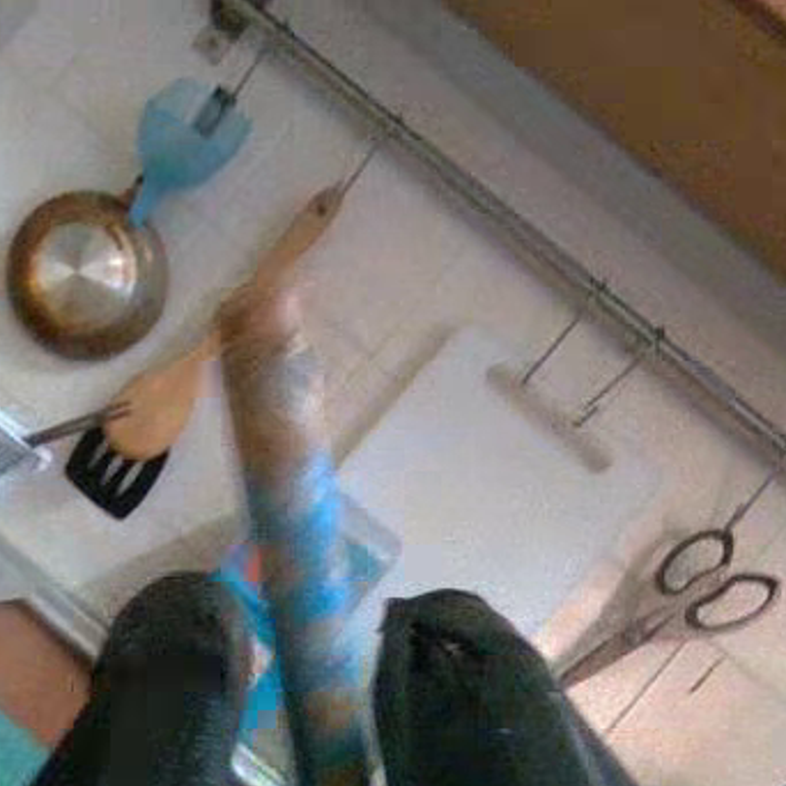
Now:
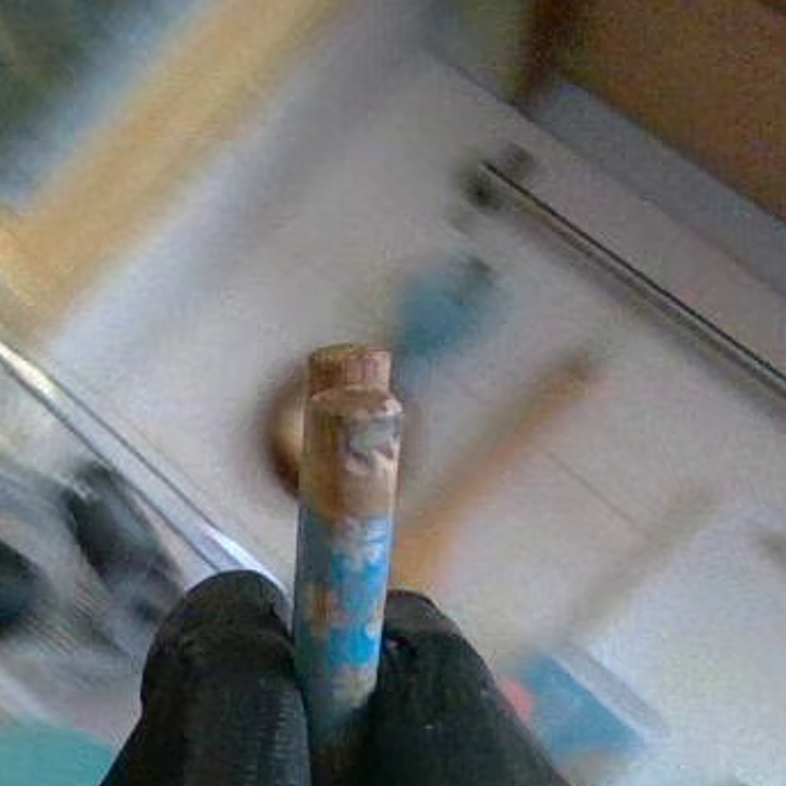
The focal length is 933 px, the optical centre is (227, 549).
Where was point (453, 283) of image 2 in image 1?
[197, 113]
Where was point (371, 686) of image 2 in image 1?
on the gripper
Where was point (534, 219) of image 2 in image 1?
[278, 46]
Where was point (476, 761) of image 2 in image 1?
on the gripper
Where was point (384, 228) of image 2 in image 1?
[124, 49]
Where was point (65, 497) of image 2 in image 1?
out of view
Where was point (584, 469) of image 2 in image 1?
[330, 309]
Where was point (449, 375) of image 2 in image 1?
[195, 211]
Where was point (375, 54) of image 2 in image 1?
out of view
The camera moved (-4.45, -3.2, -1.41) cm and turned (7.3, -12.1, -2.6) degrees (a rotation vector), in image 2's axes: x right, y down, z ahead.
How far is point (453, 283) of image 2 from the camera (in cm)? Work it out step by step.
In image 1: (197, 113)
Lens distortion: small
Corrected for the turn = (197, 113) rotated by (-7.3, 12.1, 2.6) degrees = (409, 248)
Parallax in x = 409 - 453 = -44 px
Pixels from centre = 409 - 227 = 182 px
Depth = (focal length · move right - pixels from centre · move ahead) / parallax = (933 · (-4.45) - 182 · (-1.41)) / (-44) = (-4151.85 - (-256.62)) / (-44) = -3895.23 / (-44) = 88.5 cm
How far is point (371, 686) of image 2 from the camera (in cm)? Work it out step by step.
In image 1: it moves with the camera, so can't triangulate
Depth ≈ 7.5 cm
